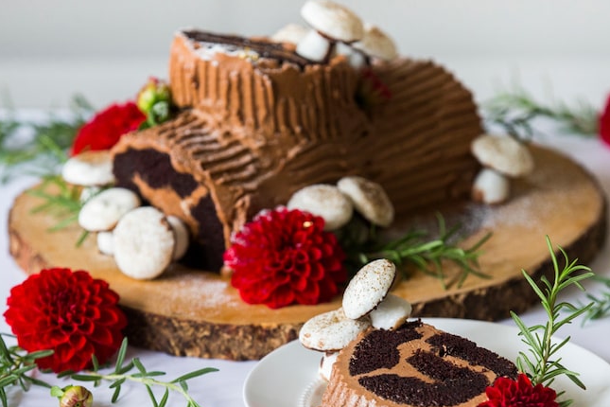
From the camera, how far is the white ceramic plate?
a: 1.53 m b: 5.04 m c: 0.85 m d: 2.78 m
c
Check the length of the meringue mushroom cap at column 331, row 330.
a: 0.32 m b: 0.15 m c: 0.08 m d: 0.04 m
d
